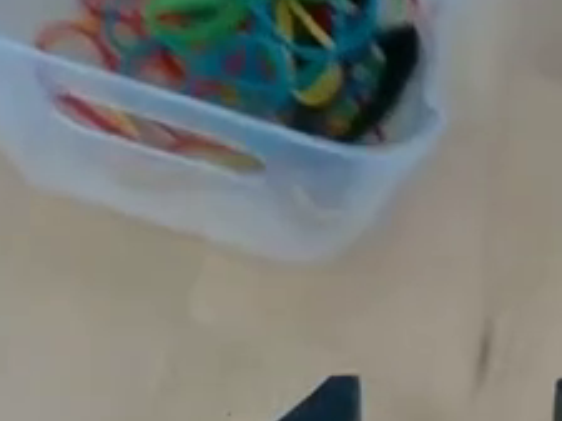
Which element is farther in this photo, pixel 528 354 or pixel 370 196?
pixel 370 196

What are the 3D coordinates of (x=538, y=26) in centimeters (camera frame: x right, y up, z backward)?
(10.9, 7.7, -34.0)

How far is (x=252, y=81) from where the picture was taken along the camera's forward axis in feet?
0.884

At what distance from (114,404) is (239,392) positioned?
36 millimetres

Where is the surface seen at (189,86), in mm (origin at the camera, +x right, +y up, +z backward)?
(-29, 41, -278)

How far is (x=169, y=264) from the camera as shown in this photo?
0.863ft

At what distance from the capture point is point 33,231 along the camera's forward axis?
0.263 metres

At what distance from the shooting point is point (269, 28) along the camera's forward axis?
26.5 cm

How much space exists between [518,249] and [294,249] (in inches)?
3.16

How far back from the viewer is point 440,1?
1.113 feet

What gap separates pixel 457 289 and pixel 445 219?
2.7 centimetres

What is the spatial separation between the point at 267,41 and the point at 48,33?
0.277 ft

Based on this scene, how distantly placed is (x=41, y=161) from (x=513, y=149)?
6.65 inches

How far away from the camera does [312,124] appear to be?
26.8 cm

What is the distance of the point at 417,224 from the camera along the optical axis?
28.3cm

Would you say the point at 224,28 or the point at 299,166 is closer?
the point at 299,166

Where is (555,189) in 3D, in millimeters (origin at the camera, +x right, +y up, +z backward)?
(104, 8, -299)

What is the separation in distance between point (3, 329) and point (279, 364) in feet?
0.269

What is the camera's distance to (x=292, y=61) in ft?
0.867

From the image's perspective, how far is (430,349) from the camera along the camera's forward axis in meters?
0.259
